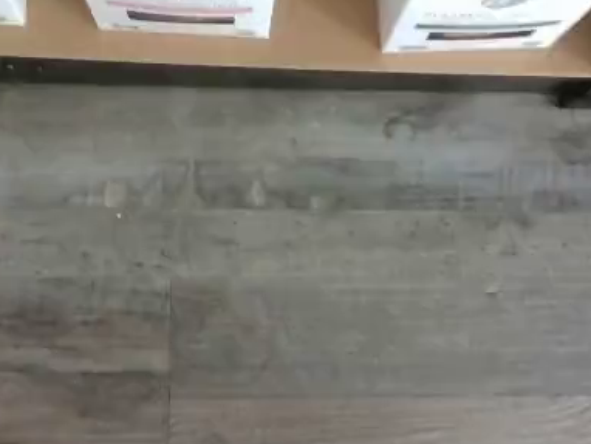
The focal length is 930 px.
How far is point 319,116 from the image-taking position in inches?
28.90

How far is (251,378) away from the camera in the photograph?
700mm

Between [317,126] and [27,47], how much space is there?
22.4 centimetres

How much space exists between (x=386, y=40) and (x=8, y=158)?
297mm

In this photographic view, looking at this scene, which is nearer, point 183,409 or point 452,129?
point 183,409

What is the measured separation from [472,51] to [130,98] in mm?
260

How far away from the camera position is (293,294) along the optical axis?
712mm

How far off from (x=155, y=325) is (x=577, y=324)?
12.83 inches

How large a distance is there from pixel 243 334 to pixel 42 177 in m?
0.195

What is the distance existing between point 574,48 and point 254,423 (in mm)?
360

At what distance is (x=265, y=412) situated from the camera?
2.289ft

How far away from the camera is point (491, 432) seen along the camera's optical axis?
0.709 m

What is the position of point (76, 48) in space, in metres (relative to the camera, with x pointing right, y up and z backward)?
(-0.153, 0.121, -0.657)

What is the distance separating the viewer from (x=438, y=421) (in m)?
0.707

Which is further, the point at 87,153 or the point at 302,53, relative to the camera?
the point at 87,153

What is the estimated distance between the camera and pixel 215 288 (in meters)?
0.708

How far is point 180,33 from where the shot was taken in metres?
0.658

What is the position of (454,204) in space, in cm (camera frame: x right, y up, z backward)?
(12.4, 1.3, -73.2)

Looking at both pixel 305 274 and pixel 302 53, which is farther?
pixel 305 274

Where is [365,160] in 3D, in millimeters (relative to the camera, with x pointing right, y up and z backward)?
(55, 48, -732)

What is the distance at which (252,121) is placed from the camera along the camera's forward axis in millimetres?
729
